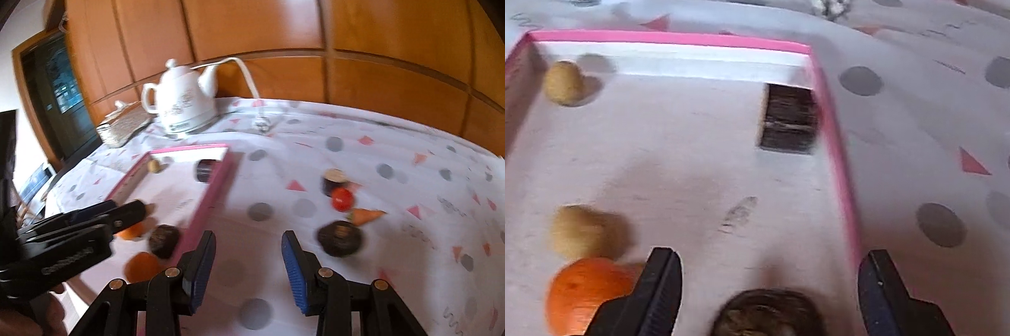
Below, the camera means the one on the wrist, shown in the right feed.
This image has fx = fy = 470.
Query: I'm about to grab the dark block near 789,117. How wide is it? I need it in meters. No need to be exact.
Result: Around 0.03 meters
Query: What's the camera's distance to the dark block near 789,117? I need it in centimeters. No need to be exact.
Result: Around 23 centimeters
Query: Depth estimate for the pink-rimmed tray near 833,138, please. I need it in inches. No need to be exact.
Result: Around 9 inches
